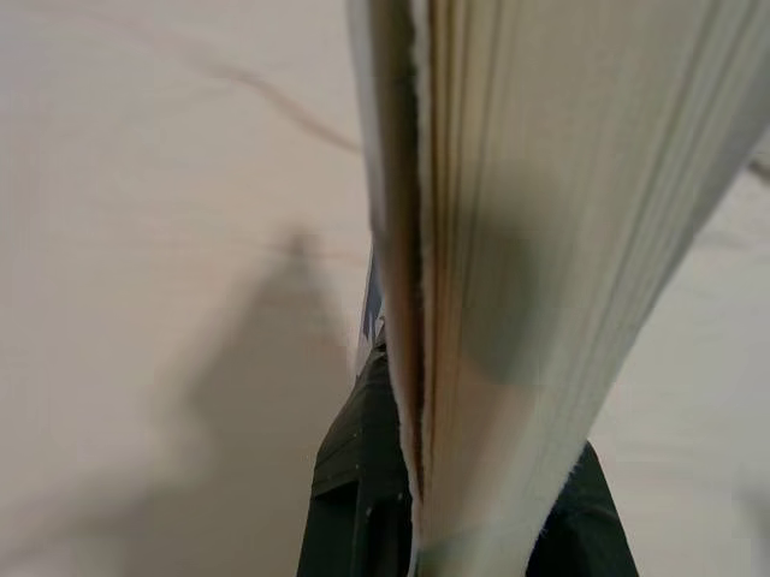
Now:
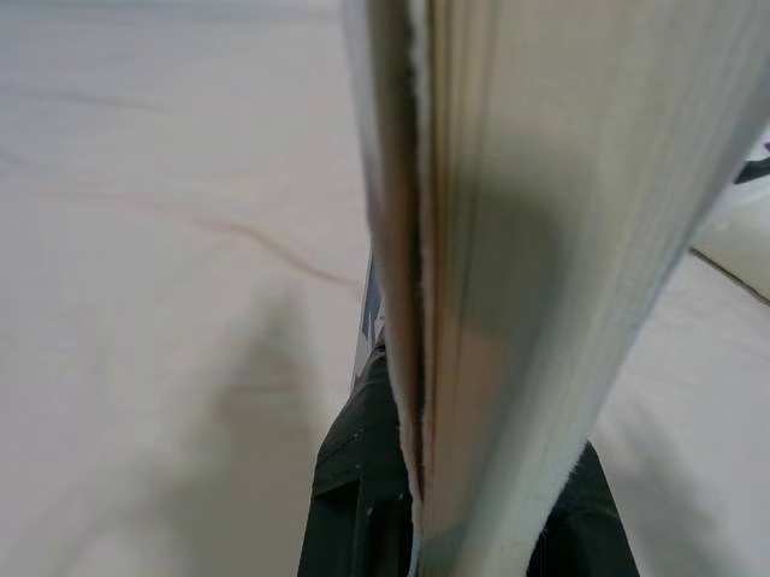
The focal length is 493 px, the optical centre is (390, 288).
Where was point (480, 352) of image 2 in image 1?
moved
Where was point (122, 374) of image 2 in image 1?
[84, 196]
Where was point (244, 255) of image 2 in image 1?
[268, 105]
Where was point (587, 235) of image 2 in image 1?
moved
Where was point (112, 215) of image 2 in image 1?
[112, 41]
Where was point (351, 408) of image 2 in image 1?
on the gripper
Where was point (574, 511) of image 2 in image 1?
on the gripper
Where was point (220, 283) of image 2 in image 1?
[233, 126]
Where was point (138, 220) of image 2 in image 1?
[144, 51]
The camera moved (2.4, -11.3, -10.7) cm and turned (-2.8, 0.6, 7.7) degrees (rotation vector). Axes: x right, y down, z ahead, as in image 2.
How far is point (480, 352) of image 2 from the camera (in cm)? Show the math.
In image 1: it moved, so can't triangulate
Depth ≈ 5.0 cm
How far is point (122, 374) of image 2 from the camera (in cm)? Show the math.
In image 1: (84, 196)
Lens distortion: small
Without the rotation = (84, 196) rotated by (2.8, -0.6, -7.7) degrees = (63, 213)
Shift in y = 213 − 374 = -161 px
Pixels from centre = 213 − 288 = -75 px
Depth = (focal length × move down − pixels from centre × move ahead) / shift = (493 × (-11.3) − (-75) × (-10.7)) / (-161) = (-5570.9 − 802.5) / (-161) = -6373.4 / (-161) = 39.6 cm
